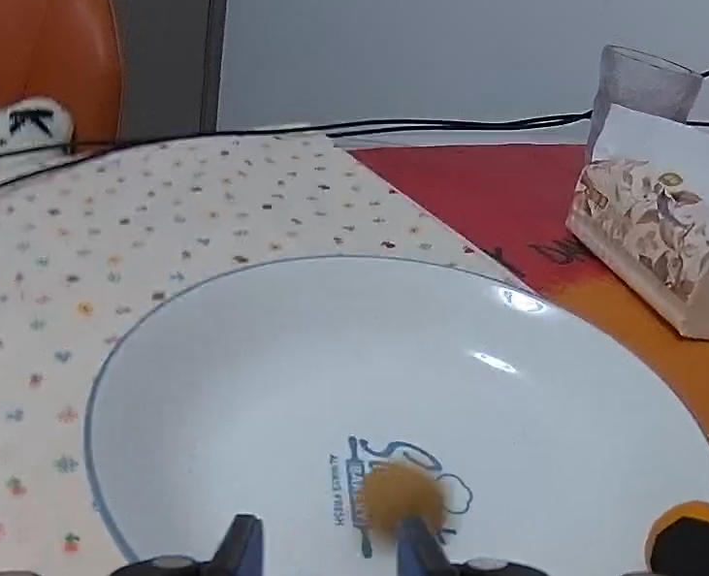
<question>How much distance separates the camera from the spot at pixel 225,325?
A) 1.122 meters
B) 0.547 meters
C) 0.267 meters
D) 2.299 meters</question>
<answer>C)</answer>
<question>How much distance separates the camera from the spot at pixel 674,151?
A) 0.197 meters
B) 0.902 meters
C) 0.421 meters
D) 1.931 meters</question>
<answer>C)</answer>
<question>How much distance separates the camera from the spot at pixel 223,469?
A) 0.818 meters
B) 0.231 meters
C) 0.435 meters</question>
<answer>B)</answer>
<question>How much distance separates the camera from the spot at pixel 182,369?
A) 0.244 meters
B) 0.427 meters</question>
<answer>A)</answer>
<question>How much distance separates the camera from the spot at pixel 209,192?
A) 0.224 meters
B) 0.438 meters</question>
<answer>B)</answer>
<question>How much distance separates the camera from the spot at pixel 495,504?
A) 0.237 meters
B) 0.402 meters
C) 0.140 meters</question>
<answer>A)</answer>
